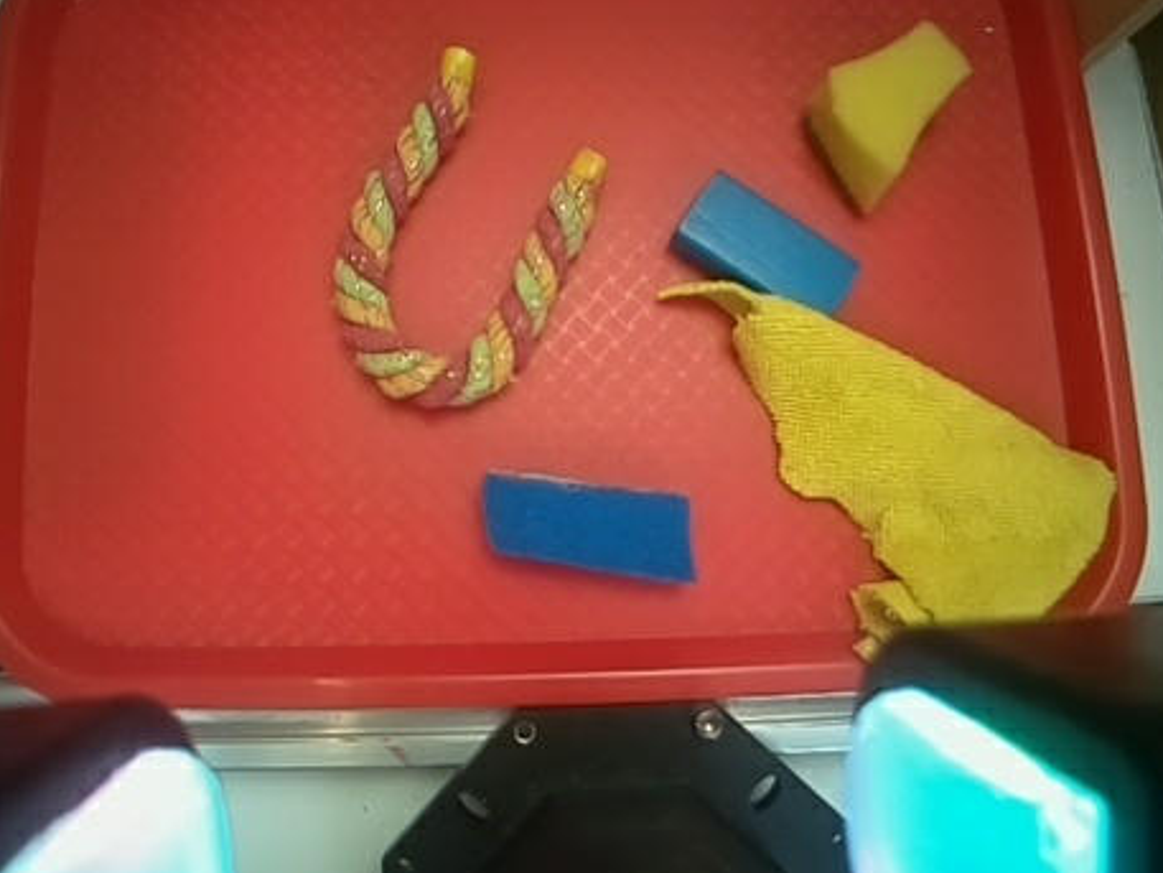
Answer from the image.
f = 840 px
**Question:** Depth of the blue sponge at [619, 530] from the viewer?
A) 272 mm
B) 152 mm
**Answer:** A)

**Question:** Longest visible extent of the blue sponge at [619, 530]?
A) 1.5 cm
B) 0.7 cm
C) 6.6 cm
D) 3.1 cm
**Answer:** C)

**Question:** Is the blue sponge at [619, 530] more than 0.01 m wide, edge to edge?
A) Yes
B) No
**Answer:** A)

